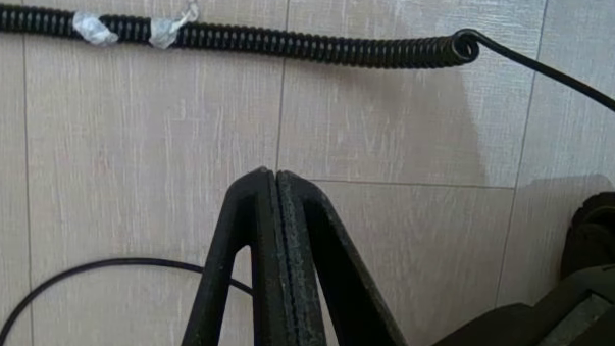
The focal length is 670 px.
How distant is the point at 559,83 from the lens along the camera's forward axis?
561 millimetres

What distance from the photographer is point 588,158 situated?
1.893 ft

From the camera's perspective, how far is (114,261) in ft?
1.751

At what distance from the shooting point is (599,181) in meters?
0.582

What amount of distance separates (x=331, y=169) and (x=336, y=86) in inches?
2.64

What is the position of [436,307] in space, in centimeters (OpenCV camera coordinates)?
(10.8, 11.7, 58.3)

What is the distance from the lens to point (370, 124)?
1.786ft

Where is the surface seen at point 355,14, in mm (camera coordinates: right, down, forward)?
(34, -121, 528)

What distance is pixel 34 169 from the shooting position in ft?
1.678

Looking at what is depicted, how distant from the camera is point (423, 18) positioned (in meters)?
0.537

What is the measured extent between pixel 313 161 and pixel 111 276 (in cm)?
19.4

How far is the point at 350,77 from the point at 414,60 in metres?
0.075

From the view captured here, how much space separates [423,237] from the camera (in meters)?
0.569

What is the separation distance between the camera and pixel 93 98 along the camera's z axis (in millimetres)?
508

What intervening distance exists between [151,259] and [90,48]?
0.177m

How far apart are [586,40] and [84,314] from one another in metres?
0.466

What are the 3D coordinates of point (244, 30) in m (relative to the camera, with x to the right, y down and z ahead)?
(-0.049, -0.104, 0.488)

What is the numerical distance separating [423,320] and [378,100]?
0.641ft
